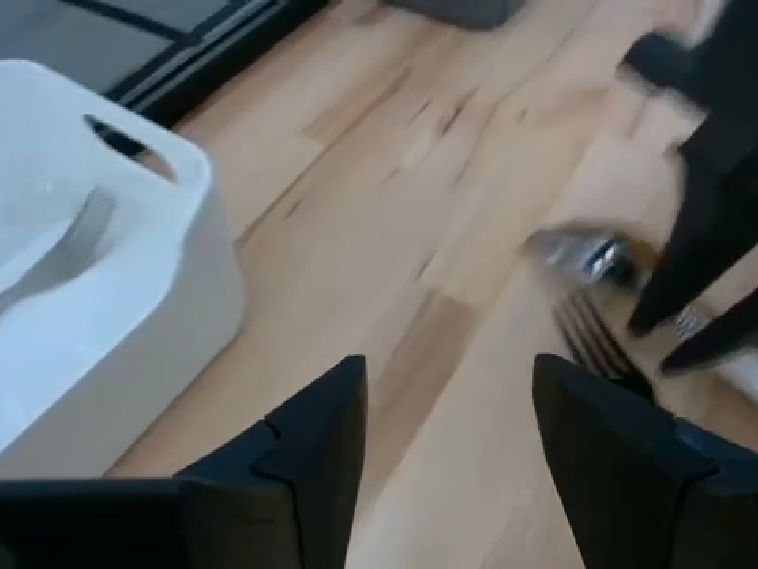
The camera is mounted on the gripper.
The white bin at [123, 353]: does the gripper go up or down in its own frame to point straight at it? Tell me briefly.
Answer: Go down.
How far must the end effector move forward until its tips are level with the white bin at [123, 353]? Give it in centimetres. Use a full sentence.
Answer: The approach depth from the fingertips to the white bin is about 5.5cm.
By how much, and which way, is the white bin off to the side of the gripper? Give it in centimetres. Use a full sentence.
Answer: Measured left/right from the fingertips, the white bin sits 10.4cm to the left.
